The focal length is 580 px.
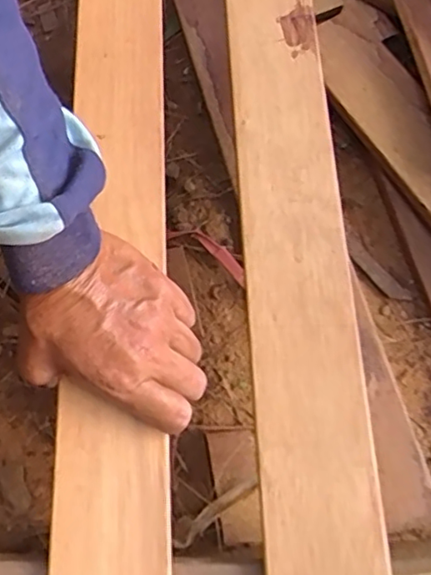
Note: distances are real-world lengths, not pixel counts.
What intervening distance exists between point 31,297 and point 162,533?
14.6 cm

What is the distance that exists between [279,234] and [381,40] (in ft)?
0.684

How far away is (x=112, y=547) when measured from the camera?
13.51 inches

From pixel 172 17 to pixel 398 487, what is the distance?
0.379 metres

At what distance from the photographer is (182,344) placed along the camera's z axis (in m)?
0.358

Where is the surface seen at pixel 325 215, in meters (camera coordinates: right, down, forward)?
(0.070, -0.049, 0.390)

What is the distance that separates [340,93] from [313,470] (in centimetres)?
26.2

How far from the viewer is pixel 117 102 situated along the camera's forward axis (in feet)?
1.291

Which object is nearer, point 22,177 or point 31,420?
point 22,177

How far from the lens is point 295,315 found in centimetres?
37.9

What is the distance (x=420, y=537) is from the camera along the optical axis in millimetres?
438

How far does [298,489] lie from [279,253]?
133 mm

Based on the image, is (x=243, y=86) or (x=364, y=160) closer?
(x=243, y=86)

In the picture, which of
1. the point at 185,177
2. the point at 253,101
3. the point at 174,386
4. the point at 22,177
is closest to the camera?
the point at 22,177

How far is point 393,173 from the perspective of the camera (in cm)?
44.1

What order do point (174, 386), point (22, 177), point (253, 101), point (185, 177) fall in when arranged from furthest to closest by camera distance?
point (185, 177) > point (253, 101) > point (174, 386) > point (22, 177)

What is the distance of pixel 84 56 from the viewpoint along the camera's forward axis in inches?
15.50

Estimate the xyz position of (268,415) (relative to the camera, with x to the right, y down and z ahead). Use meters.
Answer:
(0.029, 0.070, 0.369)

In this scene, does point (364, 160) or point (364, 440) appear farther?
point (364, 160)

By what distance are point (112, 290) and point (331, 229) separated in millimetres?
148

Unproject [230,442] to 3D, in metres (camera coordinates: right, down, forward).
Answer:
(0.007, 0.099, 0.423)

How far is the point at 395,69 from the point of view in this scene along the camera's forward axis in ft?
1.469

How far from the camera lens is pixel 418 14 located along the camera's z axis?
17.50 inches
